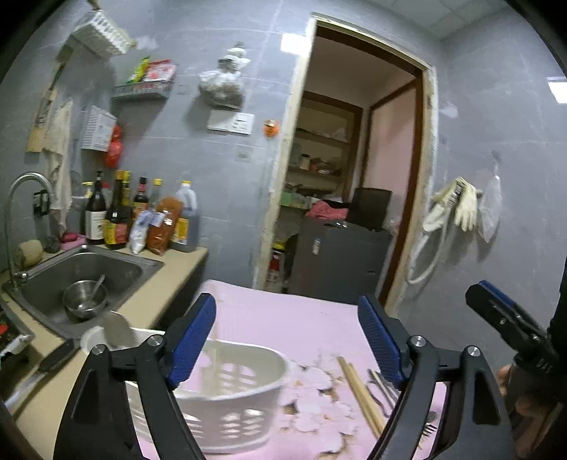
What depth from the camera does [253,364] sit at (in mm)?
186

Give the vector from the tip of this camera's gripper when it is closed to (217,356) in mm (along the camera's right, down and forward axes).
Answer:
(-65, 80, 51)

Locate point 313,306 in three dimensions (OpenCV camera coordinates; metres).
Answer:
(0.072, 0.169, 0.527)

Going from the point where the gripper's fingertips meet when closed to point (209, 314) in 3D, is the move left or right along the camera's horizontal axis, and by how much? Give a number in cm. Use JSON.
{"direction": "left", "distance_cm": 3.9}

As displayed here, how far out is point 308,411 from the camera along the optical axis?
223 mm

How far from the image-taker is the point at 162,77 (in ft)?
1.865

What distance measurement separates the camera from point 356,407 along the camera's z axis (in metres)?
0.236

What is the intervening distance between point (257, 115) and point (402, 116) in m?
1.219

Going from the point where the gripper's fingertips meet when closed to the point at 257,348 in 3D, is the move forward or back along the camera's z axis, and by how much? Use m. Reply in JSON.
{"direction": "forward", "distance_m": 0.053}

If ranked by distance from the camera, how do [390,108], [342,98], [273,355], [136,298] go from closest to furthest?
[273,355] < [136,298] < [390,108] < [342,98]

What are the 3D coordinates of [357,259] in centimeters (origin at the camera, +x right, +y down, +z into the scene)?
(46.1, 13.4, 133.6)

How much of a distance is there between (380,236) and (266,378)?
132.7cm

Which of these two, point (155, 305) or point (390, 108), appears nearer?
point (155, 305)

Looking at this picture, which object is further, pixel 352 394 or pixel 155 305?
pixel 155 305

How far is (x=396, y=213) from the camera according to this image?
130.9cm

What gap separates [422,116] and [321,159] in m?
1.291

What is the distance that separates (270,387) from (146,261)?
0.597m

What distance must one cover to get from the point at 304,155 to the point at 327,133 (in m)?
0.355

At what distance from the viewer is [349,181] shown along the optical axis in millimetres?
2032

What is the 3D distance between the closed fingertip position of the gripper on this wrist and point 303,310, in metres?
0.397

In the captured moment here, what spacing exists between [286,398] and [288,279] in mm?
1655

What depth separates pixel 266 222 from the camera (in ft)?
2.768

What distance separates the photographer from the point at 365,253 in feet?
4.384

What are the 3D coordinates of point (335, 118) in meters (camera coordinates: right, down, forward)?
(0.529, -1.270, 1.999)

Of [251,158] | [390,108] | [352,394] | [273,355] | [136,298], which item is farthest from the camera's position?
[390,108]

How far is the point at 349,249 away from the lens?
1.311 meters
